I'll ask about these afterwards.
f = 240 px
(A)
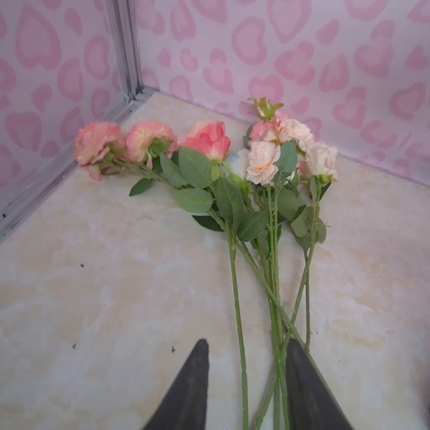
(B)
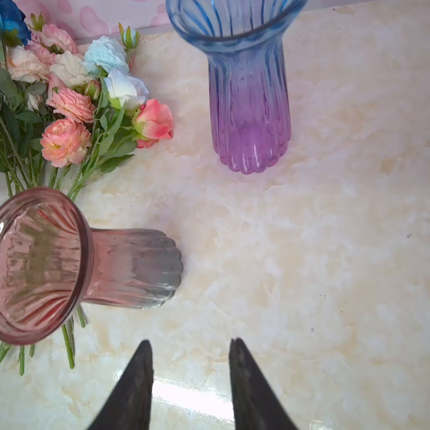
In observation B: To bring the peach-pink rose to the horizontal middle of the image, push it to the right.
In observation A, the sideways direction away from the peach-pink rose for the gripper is right.
